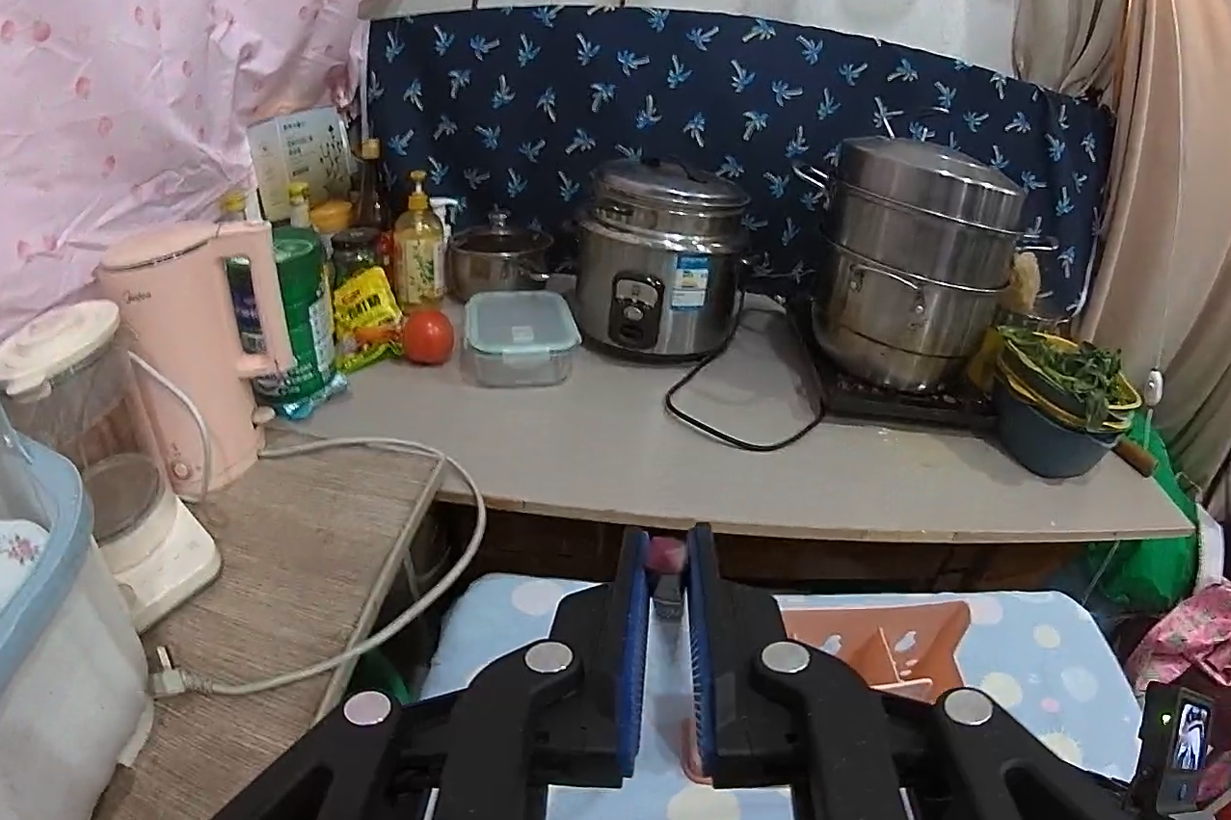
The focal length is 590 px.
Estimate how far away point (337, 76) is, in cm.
82.8
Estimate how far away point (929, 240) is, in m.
0.660
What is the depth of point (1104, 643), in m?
0.478
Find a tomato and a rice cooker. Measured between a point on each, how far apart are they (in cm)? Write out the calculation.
Tomato: at (427, 337), depth ≈ 75.4 cm
Rice cooker: at (659, 269), depth ≈ 76.6 cm
Gap in the image plane ≈ 32.6 cm
Depth gap = 76.6 - 75.4 = 1.2 cm
Straight-line distance = √(gap in the image plane² + depth gap²) = √(32.6² + 1.2²) = 32.6 cm
